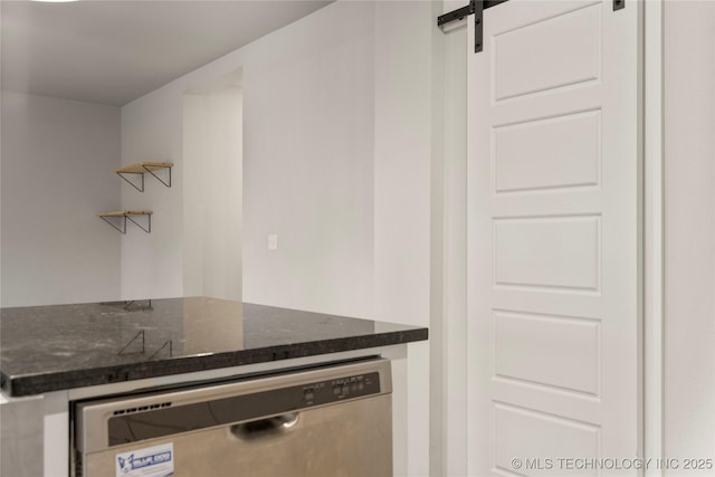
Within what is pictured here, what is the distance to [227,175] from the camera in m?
5.27

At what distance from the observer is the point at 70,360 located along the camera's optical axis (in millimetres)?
1016

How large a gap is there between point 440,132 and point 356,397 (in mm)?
1699

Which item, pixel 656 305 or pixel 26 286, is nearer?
pixel 656 305

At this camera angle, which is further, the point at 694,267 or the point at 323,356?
the point at 694,267

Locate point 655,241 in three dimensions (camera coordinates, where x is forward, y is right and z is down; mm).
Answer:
(1975, 996, 11)

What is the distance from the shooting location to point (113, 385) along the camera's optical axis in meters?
1.00

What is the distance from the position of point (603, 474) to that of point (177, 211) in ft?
13.1

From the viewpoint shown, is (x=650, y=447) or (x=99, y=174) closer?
(x=650, y=447)

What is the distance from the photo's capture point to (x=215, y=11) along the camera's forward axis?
362 centimetres

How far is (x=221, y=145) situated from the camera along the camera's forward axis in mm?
5246

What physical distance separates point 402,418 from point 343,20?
2.60 m

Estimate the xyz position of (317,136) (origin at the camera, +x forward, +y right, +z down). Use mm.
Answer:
(3580, -241, -617)

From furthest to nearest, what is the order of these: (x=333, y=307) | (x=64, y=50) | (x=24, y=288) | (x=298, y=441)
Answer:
(x=24, y=288) > (x=64, y=50) > (x=333, y=307) > (x=298, y=441)

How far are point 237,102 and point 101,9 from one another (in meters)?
1.82

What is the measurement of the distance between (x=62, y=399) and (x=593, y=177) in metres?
1.83

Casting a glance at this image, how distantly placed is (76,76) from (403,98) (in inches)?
137

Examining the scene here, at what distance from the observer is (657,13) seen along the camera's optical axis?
6.48 ft

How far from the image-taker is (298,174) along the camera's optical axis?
374cm

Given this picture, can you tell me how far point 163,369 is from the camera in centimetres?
104

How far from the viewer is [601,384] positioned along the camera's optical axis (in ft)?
6.87

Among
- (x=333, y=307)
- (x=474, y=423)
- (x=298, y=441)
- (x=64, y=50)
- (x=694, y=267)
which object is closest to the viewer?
(x=298, y=441)

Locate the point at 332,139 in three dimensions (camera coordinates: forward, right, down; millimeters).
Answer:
(3469, -148, -584)
